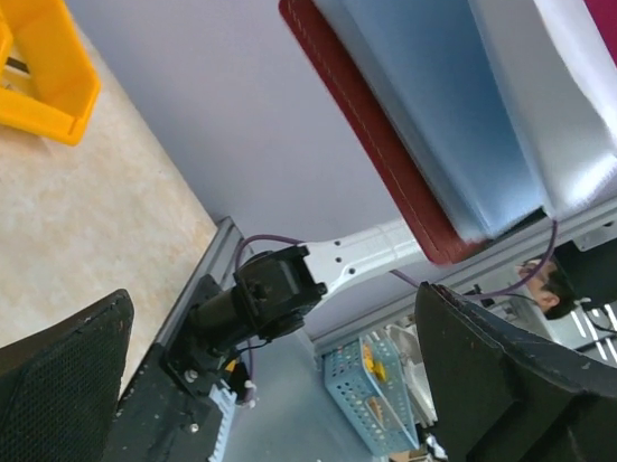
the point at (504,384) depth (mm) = 99
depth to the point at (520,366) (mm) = 93
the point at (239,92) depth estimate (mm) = 759
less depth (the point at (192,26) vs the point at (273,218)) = point at (192,26)
